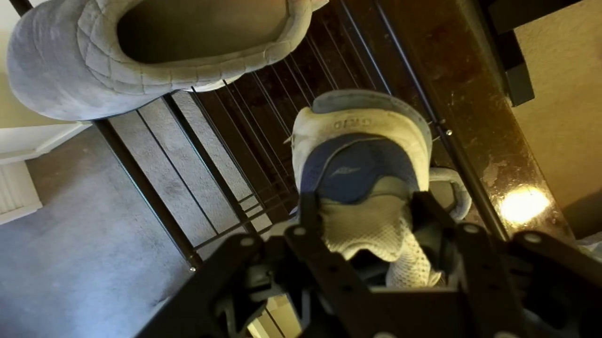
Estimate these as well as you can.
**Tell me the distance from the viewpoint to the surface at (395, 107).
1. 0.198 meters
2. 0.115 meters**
1

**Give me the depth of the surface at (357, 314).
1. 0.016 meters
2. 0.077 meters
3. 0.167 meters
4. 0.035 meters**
2

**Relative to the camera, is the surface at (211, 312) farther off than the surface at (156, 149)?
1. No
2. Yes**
1

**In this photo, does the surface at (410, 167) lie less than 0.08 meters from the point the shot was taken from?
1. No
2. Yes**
1

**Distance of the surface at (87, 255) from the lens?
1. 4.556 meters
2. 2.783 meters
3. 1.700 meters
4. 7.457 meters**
3

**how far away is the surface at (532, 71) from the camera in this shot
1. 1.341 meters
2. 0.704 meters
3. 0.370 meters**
1

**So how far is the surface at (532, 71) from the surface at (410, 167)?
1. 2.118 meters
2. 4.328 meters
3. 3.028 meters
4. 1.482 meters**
4

